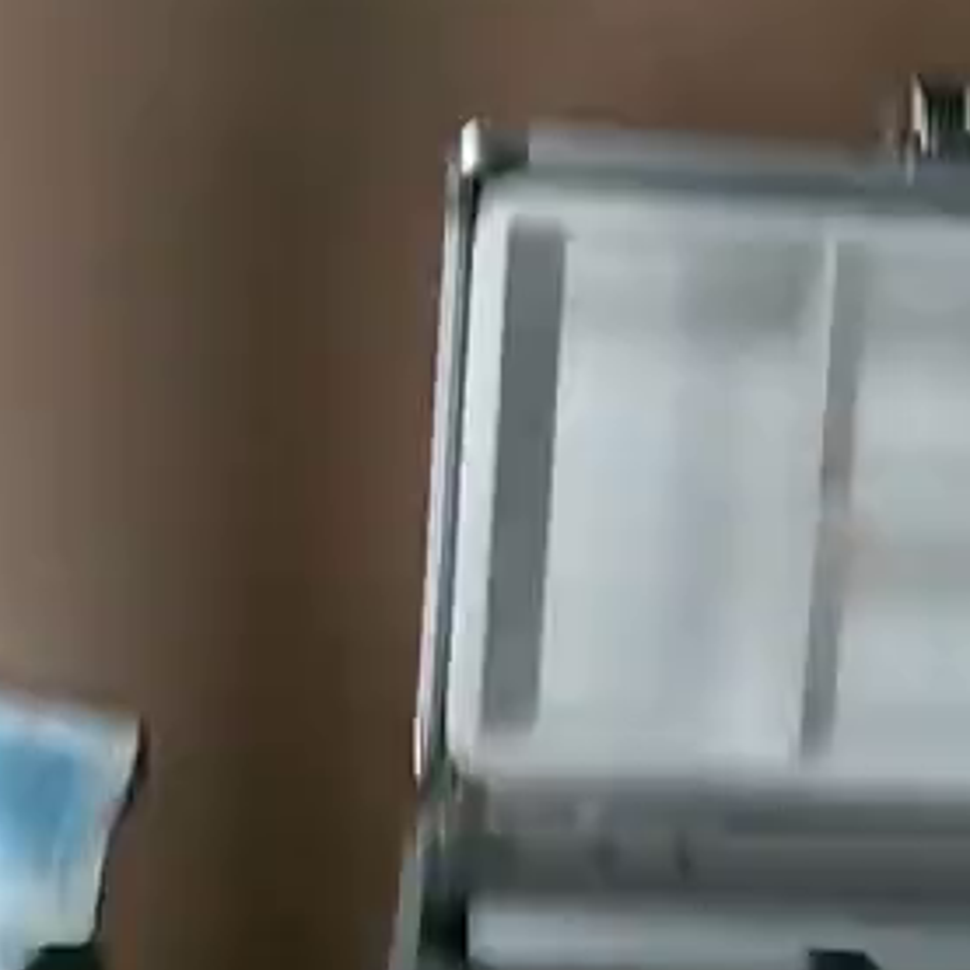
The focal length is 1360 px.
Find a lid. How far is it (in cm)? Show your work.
Location: (891, 485)
Edge pixels: (920, 804), (963, 165)
Apparent span = √((963 - 920)² + (804 - 165)²) = 640 px
Real span ≈ 16.1 cm
Depth = focal length · real span / apparent span = 1360 · 16.1 / 640 = 34.2 cm
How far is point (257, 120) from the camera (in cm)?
43.2
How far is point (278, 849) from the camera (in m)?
0.46
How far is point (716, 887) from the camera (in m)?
0.34
